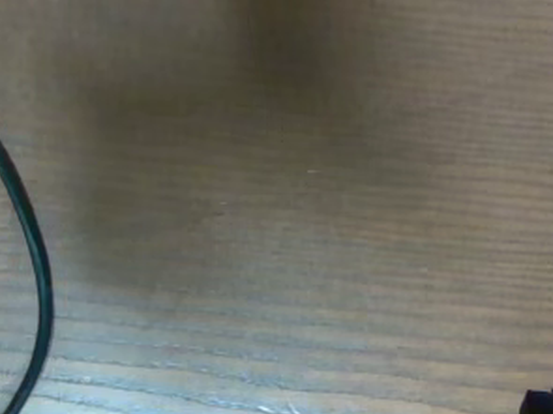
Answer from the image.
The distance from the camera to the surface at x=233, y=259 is 229 millimetres.
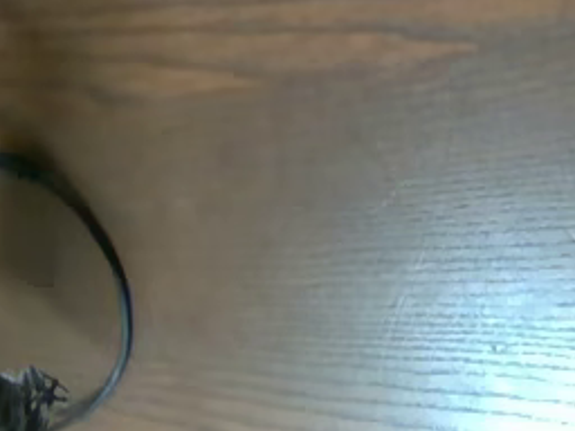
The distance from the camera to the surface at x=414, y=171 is 310 millimetres.
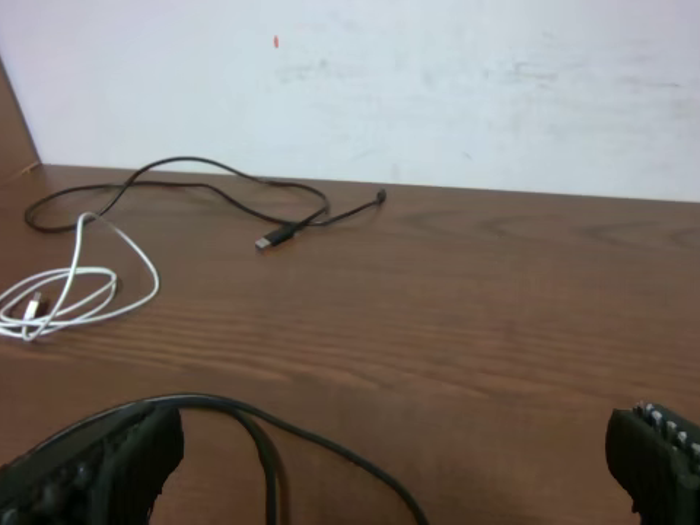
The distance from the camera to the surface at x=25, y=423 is 309 millimetres.
